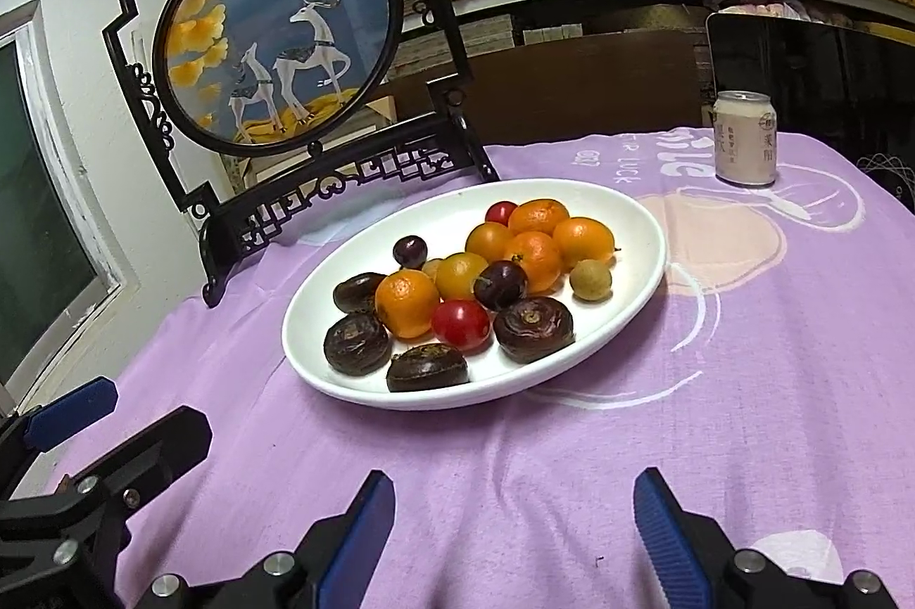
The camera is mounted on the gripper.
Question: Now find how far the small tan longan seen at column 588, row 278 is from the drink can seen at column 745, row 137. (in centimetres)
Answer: 24.3

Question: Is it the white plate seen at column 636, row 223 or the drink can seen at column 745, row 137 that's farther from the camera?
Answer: drink can

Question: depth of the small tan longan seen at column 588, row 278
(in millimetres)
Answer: 244

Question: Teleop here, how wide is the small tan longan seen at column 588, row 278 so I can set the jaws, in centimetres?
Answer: 2.5

